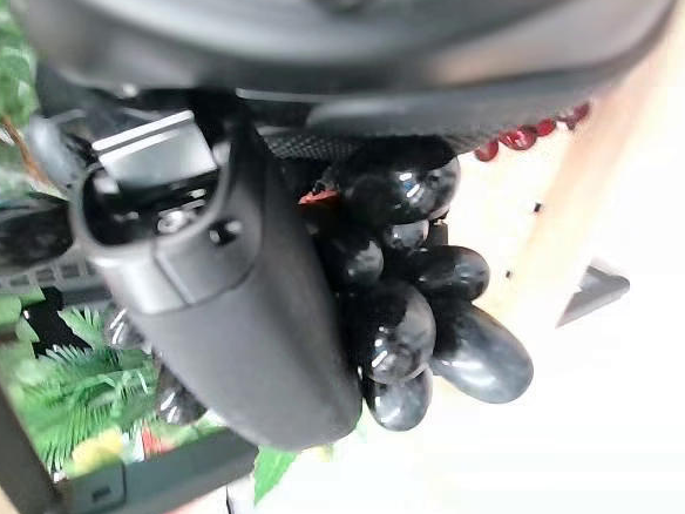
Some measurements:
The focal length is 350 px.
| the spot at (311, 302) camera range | 6.6 centimeters |
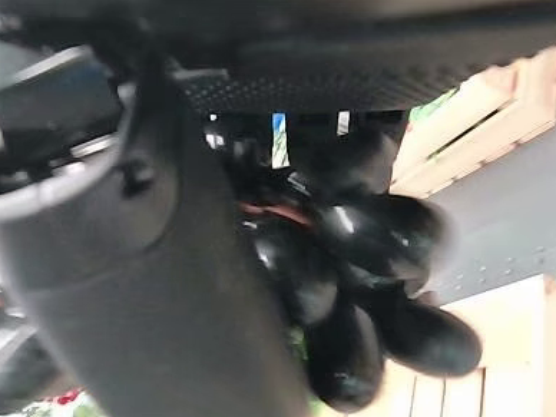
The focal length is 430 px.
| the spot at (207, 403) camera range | 7.0 centimeters |
